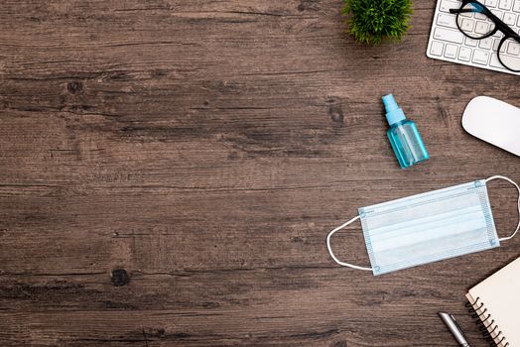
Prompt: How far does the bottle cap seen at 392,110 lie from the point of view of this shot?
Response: 106.7cm

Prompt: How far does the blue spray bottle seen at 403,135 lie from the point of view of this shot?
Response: 107.7cm

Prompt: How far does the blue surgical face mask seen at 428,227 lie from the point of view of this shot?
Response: 109.4cm

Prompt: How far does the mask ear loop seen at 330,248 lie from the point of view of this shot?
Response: 109.6cm

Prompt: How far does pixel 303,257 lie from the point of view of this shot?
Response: 110.0cm

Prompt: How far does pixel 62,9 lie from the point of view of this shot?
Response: 109.3cm

